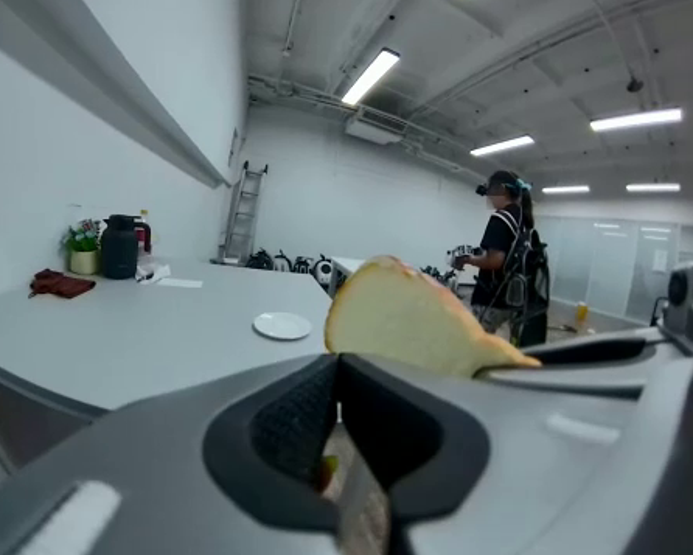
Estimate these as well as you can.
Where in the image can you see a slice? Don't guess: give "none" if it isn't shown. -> (409, 317)
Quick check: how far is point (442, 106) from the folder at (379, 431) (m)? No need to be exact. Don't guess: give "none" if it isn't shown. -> none
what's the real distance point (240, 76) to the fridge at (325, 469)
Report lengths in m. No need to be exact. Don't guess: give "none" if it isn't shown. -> none
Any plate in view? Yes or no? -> yes
